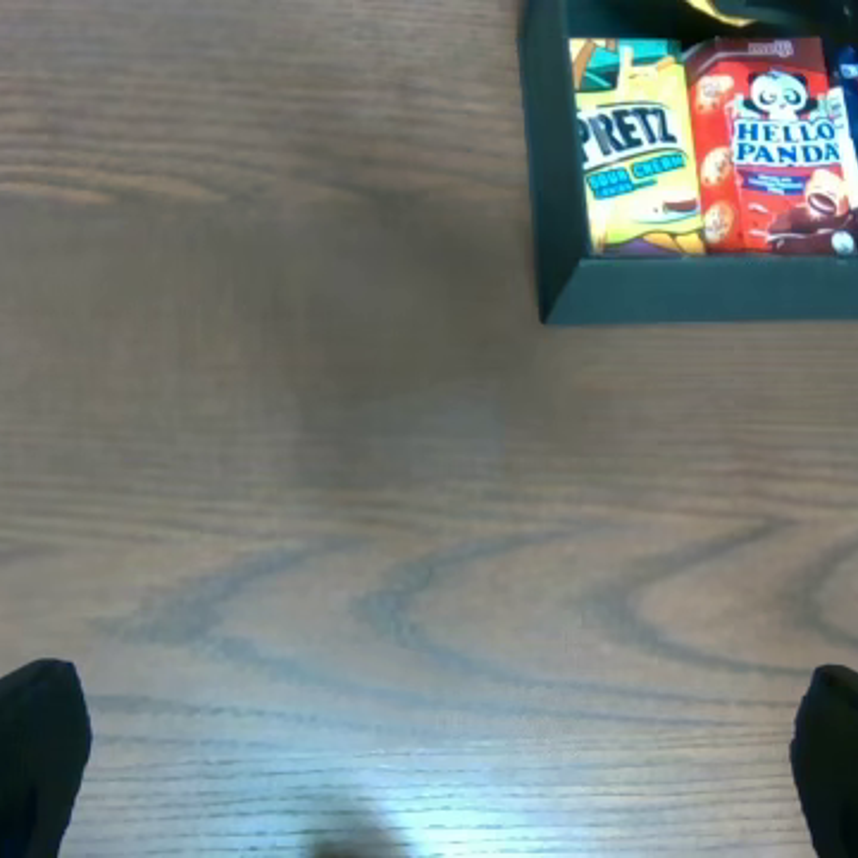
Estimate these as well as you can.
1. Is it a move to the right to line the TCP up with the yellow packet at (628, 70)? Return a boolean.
true
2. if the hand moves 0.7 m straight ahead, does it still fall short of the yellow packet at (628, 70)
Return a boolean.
false
